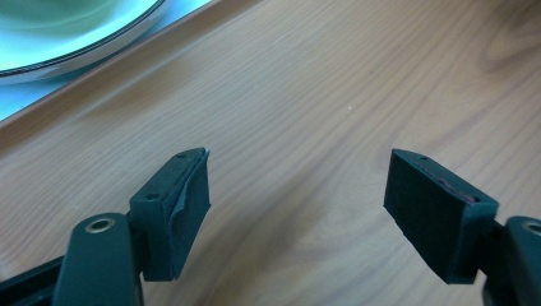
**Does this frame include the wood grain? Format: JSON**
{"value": true}

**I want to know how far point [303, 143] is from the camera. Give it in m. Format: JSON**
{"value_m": 0.142}

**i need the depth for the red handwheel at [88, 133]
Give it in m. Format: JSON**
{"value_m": null}

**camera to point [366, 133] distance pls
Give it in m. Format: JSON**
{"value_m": 0.148}

